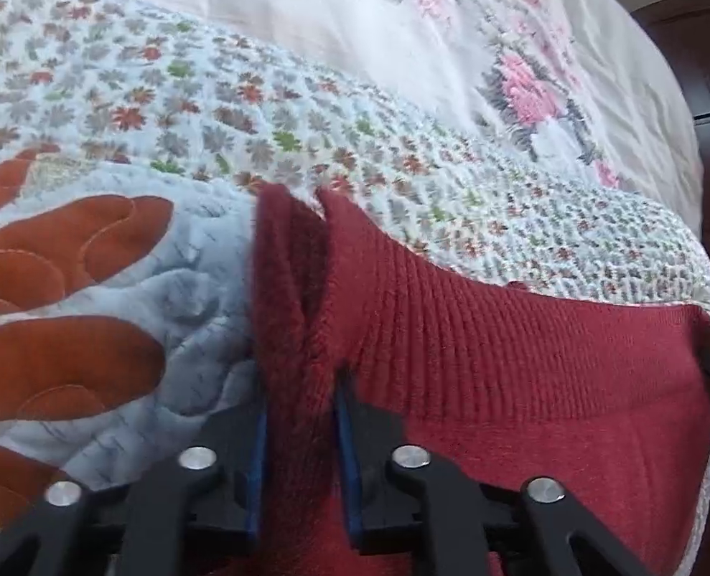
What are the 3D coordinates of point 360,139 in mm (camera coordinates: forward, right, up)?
(229, 4, 80)

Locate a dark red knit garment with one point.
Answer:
(482, 346)

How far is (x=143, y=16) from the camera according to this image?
7.25 inches

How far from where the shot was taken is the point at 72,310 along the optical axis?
0.101 metres

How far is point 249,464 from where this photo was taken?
0.079 meters

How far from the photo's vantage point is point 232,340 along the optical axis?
129mm

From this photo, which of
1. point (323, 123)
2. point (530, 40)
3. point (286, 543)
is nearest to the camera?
point (286, 543)

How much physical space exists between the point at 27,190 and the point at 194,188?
0.057m

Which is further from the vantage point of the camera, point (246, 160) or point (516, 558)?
point (246, 160)

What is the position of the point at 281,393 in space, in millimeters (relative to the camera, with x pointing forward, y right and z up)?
(114, -19, -28)

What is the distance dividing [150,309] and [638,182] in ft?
2.796

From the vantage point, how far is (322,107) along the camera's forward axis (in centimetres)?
21.8

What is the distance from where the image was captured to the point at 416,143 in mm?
269

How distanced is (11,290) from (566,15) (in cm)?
99.5

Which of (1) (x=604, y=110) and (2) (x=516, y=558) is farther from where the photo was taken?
(1) (x=604, y=110)

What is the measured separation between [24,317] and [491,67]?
25.14 inches

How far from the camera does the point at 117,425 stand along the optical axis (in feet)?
0.354

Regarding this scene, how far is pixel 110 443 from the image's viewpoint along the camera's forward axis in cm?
10.6
